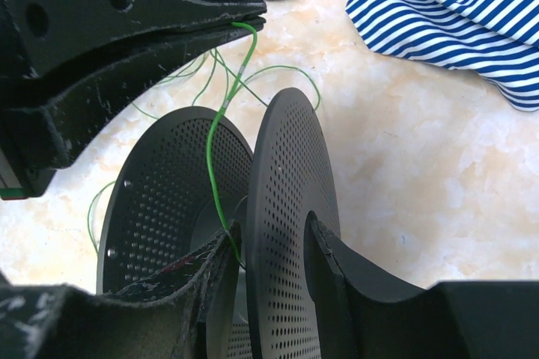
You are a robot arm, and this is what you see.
<question>To put the black round spool located at column 292, row 188 where the striped cloth located at column 528, row 41 is, should it go right or left in the photo?</question>
<answer>Right.</answer>
<question>The black round spool located at column 292, row 188 remains still. In the picture, must the striped cloth located at column 528, row 41 travel down or up to get to it?</question>
<answer>Down.</answer>
<question>Is the black round spool located at column 292, row 188 a place that the striped cloth located at column 528, row 41 reaches by moving closer to the camera or farther from the camera?</question>
<answer>Closer.</answer>
